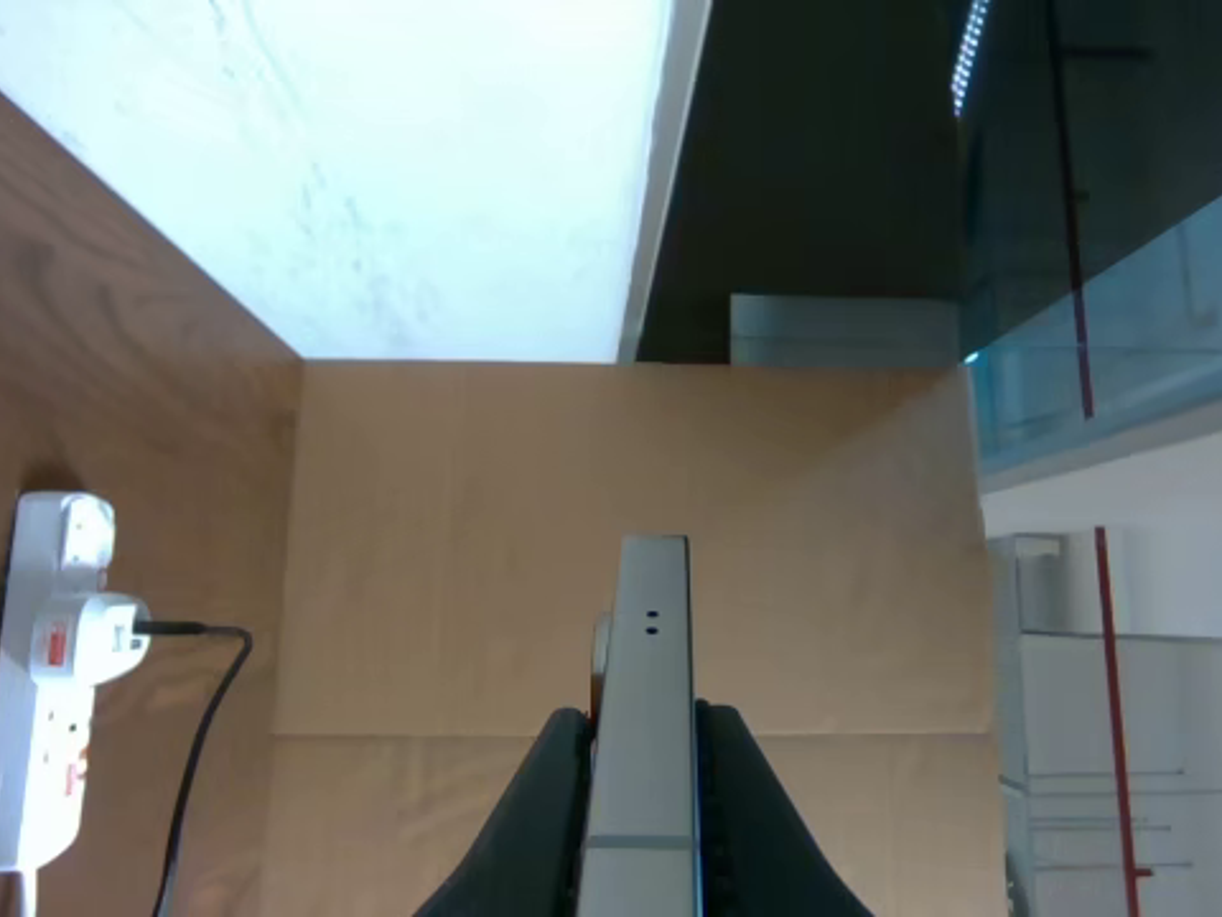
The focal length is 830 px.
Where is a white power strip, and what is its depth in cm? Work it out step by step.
Position in the image: (54, 676)
Edges: (44, 864), (92, 495)
Apparent size = sqrt((92 - 44)**2 + (864 - 495)**2) = 372 px
True size ~ 20.8 cm
Distance = focal length * true size / apparent size = 830 * 20.8 / 372 = 46.4 cm
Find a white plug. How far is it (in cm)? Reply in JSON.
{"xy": [103, 627], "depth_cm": 45.2}
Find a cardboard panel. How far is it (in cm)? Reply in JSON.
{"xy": [464, 510], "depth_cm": 91.0}
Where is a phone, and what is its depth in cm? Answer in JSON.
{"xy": [647, 668], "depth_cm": 8.8}
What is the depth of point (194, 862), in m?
0.690
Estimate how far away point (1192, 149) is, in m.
0.567
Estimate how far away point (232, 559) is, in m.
0.767
